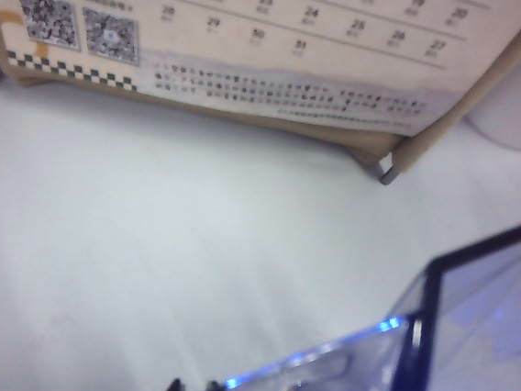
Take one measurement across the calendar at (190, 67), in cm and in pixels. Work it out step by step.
True size ≈ 16.3 cm
Edges: (27, 67), (487, 67)
Apparent size = 487 - 27 = 460 px
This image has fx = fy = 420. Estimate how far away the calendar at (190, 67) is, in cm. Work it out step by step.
Depth = focal length × true size / apparent size = 420 × 16.3 / 460 = 14.9 cm
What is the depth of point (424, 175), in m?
0.209
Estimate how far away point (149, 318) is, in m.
0.162
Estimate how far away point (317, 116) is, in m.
0.165
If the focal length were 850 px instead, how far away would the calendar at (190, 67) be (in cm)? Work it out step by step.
Depth = focal length × true size / apparent size = 850 × 16.3 / 460 = 30.1 cm
